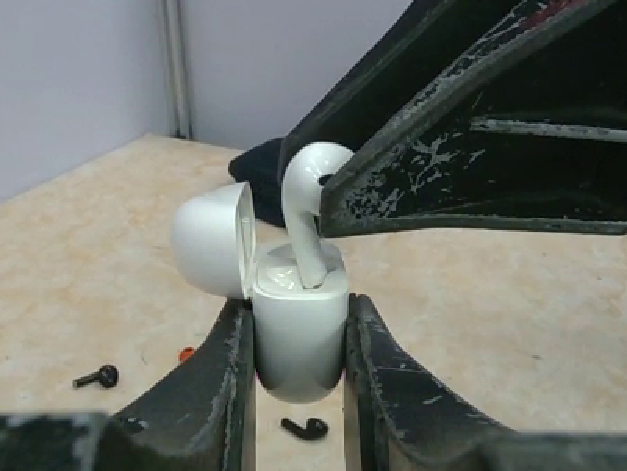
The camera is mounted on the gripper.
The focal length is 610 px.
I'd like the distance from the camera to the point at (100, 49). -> 81.5 centimeters
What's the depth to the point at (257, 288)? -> 12.3 centimeters
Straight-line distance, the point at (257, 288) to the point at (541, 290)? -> 48.8 centimeters
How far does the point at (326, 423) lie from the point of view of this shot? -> 41.7 centimeters
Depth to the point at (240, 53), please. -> 88.6 centimeters
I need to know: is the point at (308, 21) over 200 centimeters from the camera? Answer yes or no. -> no
